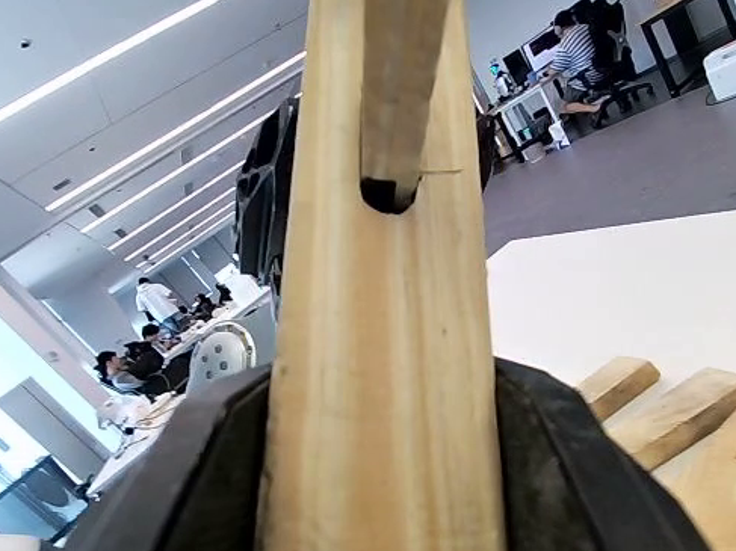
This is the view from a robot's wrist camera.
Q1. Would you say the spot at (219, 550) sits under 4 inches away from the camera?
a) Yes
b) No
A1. a

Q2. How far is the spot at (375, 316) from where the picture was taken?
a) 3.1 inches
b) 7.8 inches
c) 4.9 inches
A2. a

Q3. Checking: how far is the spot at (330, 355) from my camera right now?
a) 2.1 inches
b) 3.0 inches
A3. b

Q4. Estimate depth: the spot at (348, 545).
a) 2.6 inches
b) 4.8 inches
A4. a

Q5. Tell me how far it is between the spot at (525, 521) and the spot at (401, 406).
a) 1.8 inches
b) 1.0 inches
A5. b

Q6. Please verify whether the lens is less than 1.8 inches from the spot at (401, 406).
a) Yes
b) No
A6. b

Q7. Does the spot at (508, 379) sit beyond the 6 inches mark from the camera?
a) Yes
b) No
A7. b

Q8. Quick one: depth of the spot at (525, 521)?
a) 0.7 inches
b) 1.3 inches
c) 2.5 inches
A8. c

